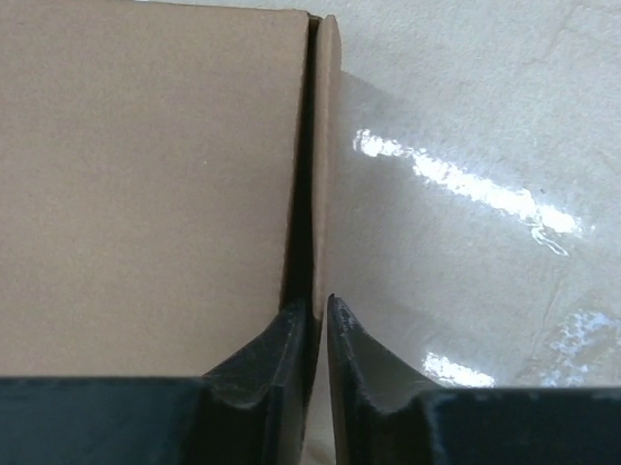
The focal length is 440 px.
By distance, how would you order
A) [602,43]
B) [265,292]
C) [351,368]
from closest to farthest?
[351,368] < [265,292] < [602,43]

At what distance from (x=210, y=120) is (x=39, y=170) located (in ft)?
0.18

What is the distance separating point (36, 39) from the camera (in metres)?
0.13

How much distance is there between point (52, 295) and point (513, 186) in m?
0.17

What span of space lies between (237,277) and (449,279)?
3.80 inches

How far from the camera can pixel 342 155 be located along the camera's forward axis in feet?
0.60

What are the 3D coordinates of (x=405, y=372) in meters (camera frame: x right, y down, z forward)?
(0.018, 0.027, 0.083)

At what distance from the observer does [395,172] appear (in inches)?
7.09

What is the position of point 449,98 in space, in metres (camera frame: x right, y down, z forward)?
(0.055, -0.053, 0.174)

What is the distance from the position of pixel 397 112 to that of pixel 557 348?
4.65 inches

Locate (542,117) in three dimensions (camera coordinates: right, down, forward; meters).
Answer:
(0.090, -0.045, 0.170)

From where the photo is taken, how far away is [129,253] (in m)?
0.13

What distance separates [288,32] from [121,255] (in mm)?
79

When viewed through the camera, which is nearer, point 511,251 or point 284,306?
point 284,306

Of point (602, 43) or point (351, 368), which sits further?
point (602, 43)

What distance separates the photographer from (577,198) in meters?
0.17

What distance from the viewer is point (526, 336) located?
17.9 centimetres

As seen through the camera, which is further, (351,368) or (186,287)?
(186,287)

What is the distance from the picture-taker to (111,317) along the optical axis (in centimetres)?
13.3

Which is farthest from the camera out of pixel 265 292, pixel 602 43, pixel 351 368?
pixel 602 43

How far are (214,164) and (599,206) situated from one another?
14.8 centimetres

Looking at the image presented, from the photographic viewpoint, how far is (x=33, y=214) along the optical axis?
5.19 inches

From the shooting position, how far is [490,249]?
0.18 m
